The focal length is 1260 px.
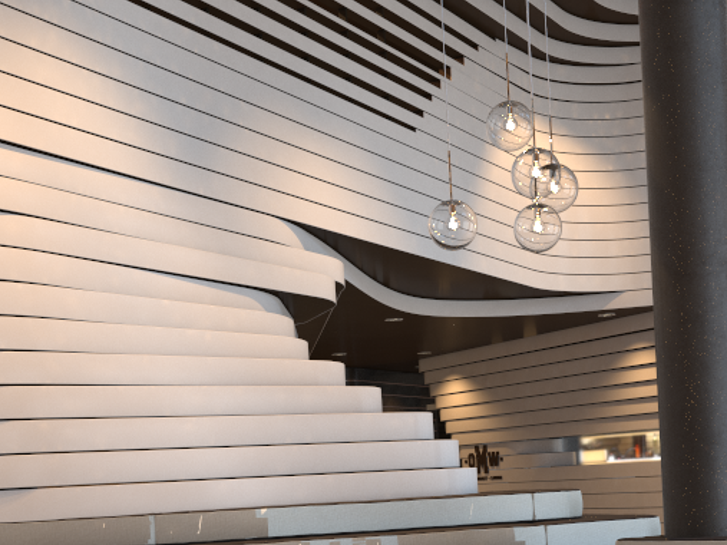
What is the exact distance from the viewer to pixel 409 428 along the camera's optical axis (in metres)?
7.72

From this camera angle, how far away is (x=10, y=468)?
21.5 ft

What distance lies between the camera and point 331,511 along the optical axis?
271 inches

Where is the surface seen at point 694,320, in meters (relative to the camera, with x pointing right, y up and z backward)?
(1.40, -0.20, -5.36)

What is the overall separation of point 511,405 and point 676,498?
1096cm

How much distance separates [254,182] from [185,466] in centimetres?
246

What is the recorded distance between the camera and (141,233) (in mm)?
7659

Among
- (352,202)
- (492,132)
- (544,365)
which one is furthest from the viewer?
(544,365)

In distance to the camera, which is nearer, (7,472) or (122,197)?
(7,472)

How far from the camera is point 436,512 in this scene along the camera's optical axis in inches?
278

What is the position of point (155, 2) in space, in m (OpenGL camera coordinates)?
(-1.25, 1.60, -8.10)

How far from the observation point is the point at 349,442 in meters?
7.75

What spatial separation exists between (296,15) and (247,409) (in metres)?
3.38

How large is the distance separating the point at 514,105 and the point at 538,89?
906 cm

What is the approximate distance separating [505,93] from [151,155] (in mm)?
5675

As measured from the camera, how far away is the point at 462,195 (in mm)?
11611

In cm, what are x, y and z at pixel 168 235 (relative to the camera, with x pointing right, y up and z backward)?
(-118, 21, -788)

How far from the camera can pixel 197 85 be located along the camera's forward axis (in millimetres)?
8348

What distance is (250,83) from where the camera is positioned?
8.87 meters

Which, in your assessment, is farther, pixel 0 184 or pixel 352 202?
pixel 352 202

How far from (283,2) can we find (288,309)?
2.19 metres

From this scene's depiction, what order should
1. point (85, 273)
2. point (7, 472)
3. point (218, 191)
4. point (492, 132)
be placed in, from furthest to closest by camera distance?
point (218, 191)
point (85, 273)
point (7, 472)
point (492, 132)

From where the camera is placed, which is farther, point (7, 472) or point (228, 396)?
point (228, 396)
